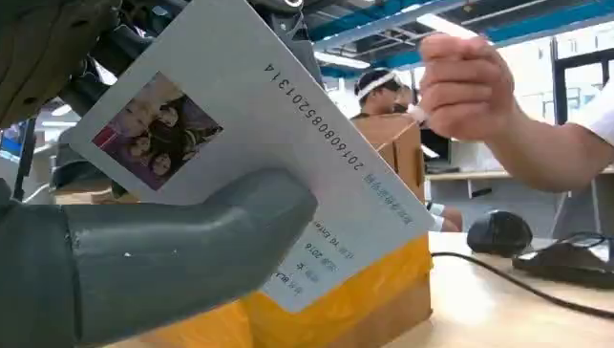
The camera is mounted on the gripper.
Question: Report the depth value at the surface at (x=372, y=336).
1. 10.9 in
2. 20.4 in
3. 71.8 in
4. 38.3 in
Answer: 1

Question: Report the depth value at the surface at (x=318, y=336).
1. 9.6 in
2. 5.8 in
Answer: 1

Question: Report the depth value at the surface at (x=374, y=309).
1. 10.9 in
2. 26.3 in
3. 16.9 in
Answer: 1

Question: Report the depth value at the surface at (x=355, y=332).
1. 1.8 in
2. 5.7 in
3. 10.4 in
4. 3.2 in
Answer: 3

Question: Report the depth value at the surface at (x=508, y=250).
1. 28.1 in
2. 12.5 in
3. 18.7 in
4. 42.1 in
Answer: 3

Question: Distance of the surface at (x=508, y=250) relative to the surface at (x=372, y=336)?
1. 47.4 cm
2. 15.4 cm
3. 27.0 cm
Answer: 3

